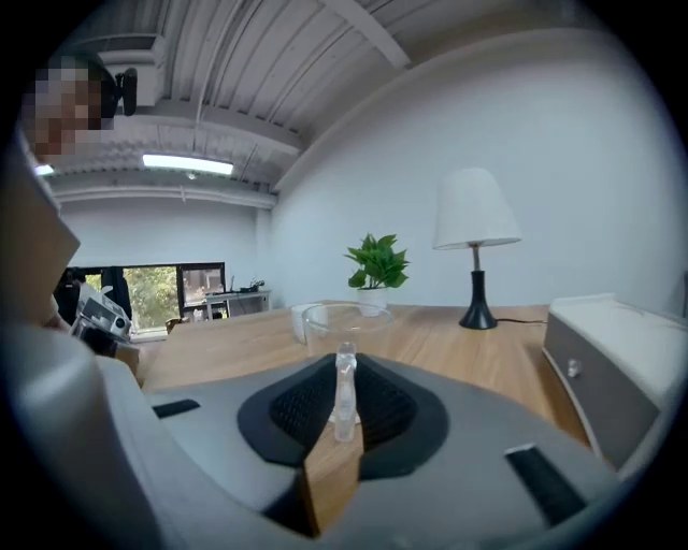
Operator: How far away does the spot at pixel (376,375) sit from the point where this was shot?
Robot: 0.08 m
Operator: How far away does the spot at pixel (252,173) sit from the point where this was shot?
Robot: 2.64 m
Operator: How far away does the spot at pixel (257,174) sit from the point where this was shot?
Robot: 2.70 m
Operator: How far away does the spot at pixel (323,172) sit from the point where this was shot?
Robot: 1.80 m
